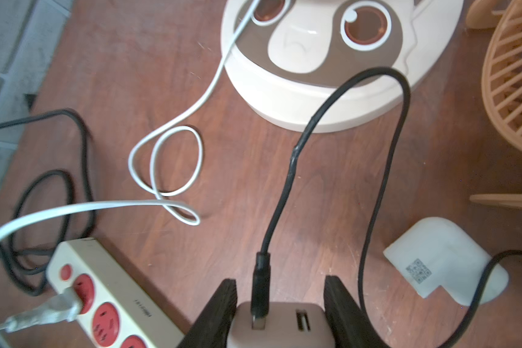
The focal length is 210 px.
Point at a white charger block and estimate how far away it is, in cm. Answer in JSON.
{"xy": [435, 255], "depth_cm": 12.9}
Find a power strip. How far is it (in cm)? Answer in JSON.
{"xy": [129, 330], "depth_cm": 19.9}
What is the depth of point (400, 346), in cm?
15.2
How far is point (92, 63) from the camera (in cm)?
30.5
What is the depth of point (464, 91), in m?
0.161
